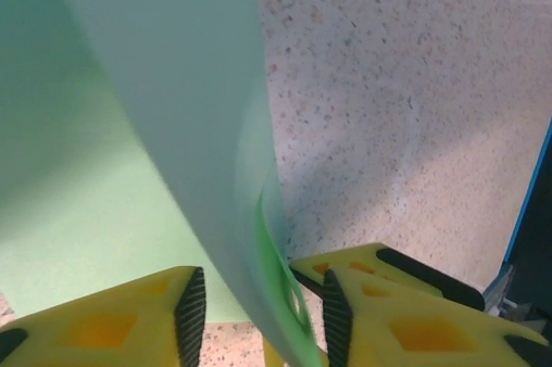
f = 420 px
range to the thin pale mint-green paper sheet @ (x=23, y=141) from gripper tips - 63 mm
